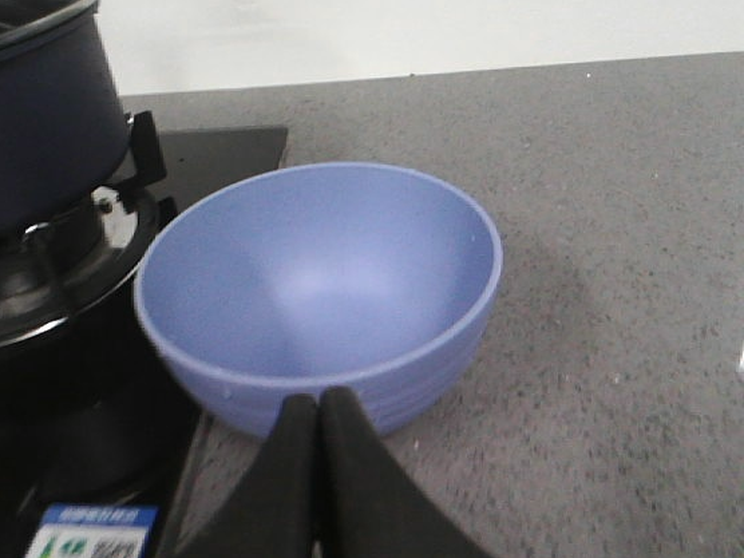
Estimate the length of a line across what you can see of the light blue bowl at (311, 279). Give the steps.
Physical size ~ 13.6 cm
Edges: (135, 303), (494, 295)
Size in pixels = sqrt((494 - 135)**2 + (303 - 295)**2) = 359 px
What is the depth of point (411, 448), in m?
0.28
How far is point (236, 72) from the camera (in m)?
0.62
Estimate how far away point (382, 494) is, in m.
0.08
